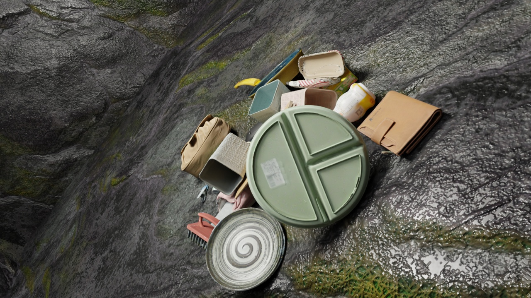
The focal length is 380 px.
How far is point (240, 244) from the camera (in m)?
0.79
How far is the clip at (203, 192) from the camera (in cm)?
114.4
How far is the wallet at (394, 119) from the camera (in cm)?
70.1
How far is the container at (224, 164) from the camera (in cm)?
92.0
